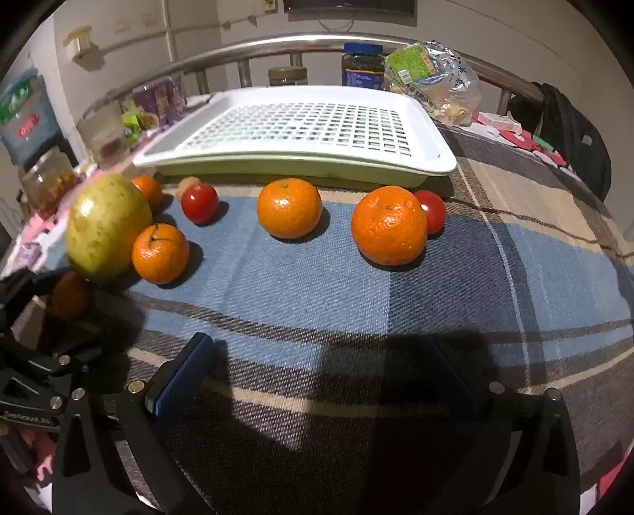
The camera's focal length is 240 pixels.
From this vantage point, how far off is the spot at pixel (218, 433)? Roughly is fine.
around 8 cm
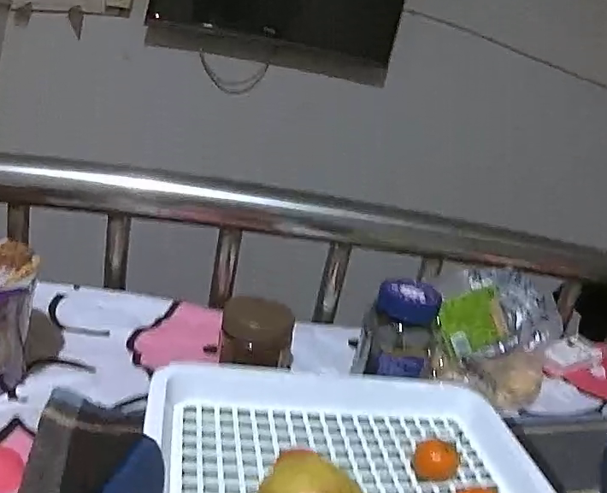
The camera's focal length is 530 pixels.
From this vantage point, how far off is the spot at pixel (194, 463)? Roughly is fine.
around 37 cm
